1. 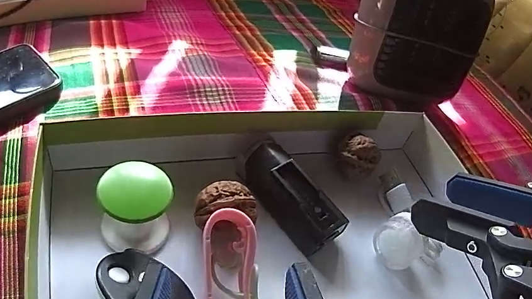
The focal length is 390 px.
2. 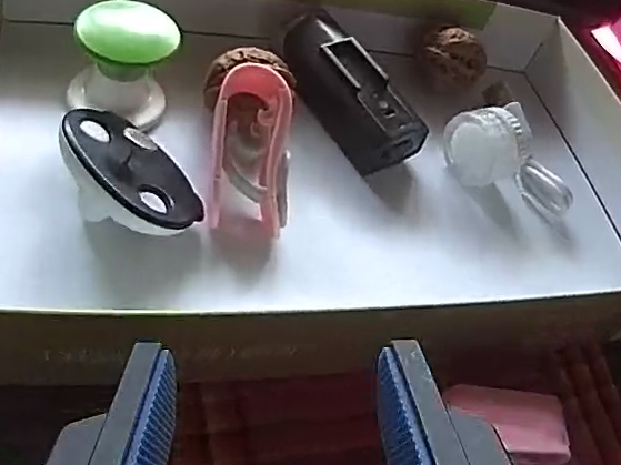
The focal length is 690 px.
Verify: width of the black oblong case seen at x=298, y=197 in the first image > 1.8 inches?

no

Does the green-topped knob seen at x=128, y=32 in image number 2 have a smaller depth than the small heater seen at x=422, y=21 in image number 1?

yes

